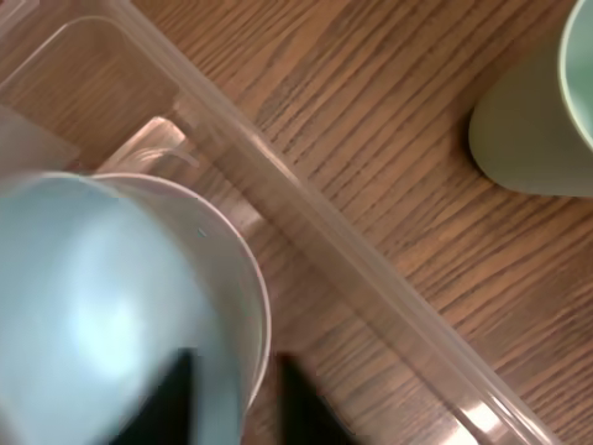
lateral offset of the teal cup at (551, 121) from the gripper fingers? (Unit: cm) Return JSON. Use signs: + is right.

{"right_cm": 9.8}

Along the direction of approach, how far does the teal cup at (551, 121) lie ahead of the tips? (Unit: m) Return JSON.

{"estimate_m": 0.054}

